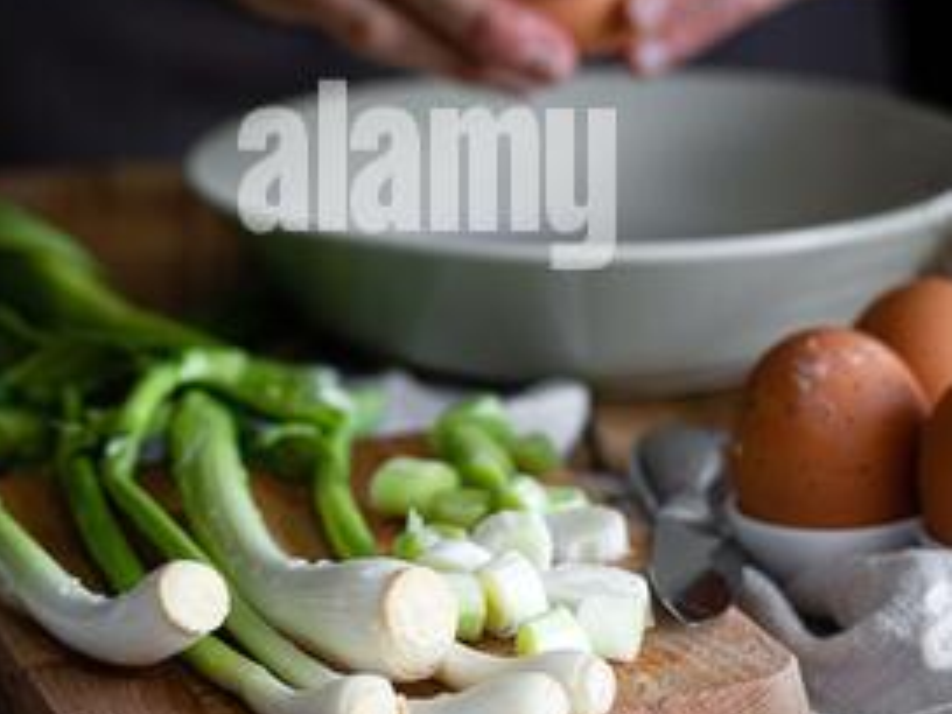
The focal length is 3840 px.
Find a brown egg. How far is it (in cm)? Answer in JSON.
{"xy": [827, 432], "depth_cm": 96.0}
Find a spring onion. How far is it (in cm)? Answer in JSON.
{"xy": [253, 684], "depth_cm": 88.3}
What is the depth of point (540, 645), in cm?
88.1
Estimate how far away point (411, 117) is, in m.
1.298
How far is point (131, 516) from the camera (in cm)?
97.5
